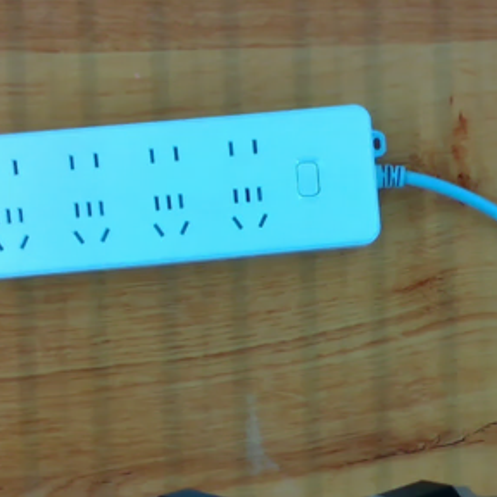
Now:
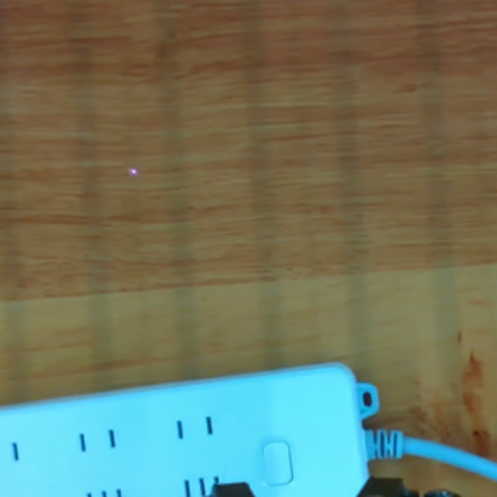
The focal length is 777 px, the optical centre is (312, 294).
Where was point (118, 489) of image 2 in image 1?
[180, 193]
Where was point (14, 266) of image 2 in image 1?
[89, 24]
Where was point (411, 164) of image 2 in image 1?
out of view
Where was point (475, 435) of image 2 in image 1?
[459, 178]
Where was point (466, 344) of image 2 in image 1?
[457, 105]
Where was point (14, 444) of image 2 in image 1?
[95, 154]
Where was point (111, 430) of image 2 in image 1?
[175, 147]
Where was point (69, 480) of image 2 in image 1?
[141, 185]
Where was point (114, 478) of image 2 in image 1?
[177, 185]
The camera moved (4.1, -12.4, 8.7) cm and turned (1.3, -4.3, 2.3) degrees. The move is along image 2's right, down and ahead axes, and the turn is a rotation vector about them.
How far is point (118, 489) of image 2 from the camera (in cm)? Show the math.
In image 1: (180, 193)
Lens distortion: small
With the camera's turn undone = (180, 193) rotated by (-1.3, 4.3, -2.3) degrees = (236, 216)
Parallax in y = 216 − 489 = -273 px
Pixels from centre = 216 − 294 = -78 px
Depth = (focal length × move down − pixels from centre × move ahead) ÷ parallax = (777 × (-12.4) − (-78) × 8.7) ÷ (-273) = (-9634.8 − (-678.6)) ÷ (-273) = -8956.2 ÷ (-273) = 32.8 cm
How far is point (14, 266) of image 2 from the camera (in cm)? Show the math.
In image 1: (89, 24)
Lens distortion: small
With the camera's turn undone = (89, 24) rotated by (-1.3, 4.3, -2.3) degrees = (142, 56)
Parallax in y = 56 − 266 = -210 px
Pixels from centre = 56 − 294 = -238 px
Depth = (focal length × move down − pixels from centre × move ahead) ÷ parallax = (777 × (-12.4) − (-238) × 8.7) ÷ (-210) = (-9634.8 − (-2070.6)) ÷ (-210) = -7564.2 ÷ (-210) = 36.0 cm
